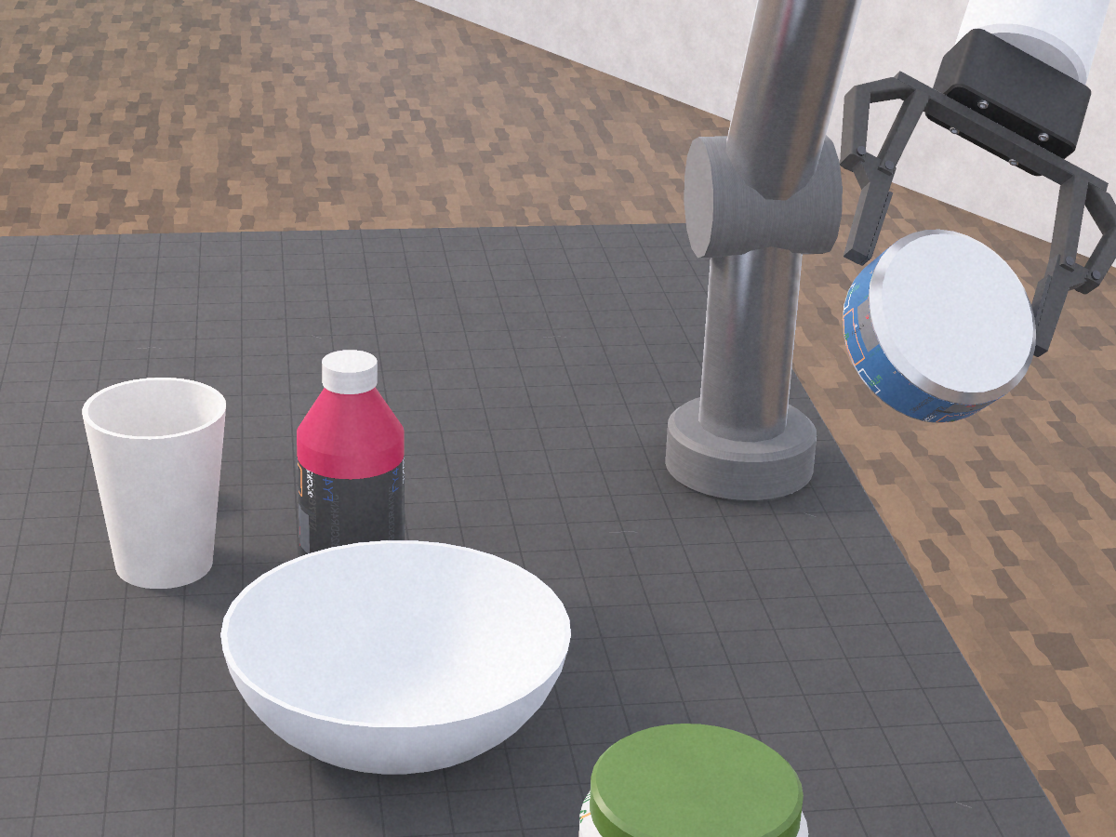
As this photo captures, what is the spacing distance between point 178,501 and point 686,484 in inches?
13.09

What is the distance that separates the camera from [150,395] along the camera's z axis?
1.152 m

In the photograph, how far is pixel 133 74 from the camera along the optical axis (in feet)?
14.433

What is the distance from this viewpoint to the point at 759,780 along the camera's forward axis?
77.3cm

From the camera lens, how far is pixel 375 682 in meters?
1.052

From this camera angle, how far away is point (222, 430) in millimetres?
1120

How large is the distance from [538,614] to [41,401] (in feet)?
1.562

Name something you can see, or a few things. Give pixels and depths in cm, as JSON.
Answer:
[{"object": "can", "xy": [938, 326], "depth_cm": 88.9}, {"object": "bowl", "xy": [395, 653], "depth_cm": 106.8}]

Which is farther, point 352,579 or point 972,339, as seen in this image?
point 352,579

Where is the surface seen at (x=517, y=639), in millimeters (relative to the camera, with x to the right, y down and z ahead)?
(-21, 117, 1048)

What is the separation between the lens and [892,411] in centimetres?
297.4

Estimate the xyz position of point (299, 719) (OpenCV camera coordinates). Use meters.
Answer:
(-0.121, 0.141, 0.931)

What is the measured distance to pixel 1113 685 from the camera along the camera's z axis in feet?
7.626

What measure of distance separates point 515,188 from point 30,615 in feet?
9.084

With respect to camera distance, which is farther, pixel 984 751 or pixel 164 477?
pixel 164 477

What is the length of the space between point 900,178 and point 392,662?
2995 millimetres

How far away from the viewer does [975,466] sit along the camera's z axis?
282.1cm

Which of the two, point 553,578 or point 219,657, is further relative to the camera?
point 553,578
